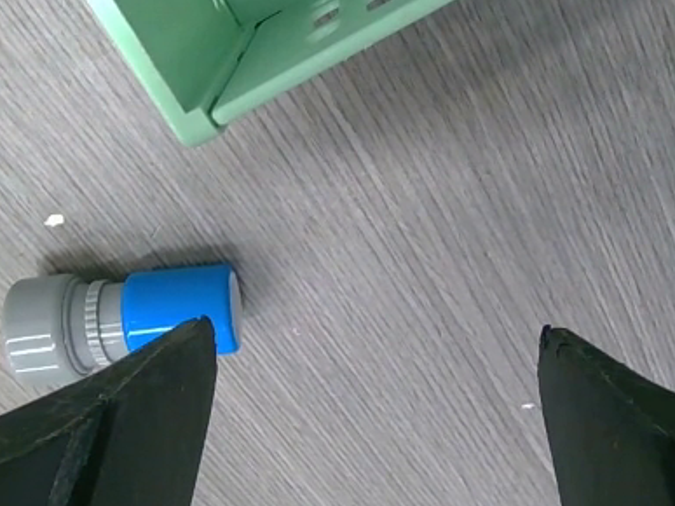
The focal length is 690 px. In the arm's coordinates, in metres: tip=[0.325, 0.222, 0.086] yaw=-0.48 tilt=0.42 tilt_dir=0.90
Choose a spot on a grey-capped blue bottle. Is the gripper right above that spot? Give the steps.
Grey-capped blue bottle: at (68, 327)
Spot straight below the gripper: (359, 215)
Error right in the image ~ -0.083 m
Error up in the image ~ -0.021 m
Image right, in the arm's axes = (cos(yaw), sin(yaw)) = (cos(-0.48), sin(-0.48)) = (0.887, -0.462)
Image up, in the arm's axes = (-sin(yaw), cos(yaw)) = (0.462, 0.887)
Move = error right * image right + error up * image up = -0.083 * (0.887, -0.462) + (-0.021) * (0.462, 0.887) = (-0.083, 0.020) m
New position = tip + move = (0.325, 0.222) + (-0.083, 0.020) = (0.242, 0.242) m
Distance to move = sqrt((-0.083)**2 + 0.020**2) = 0.085 m
Lined up (within 0.02 m)? 0.085 >= 0.02, so no
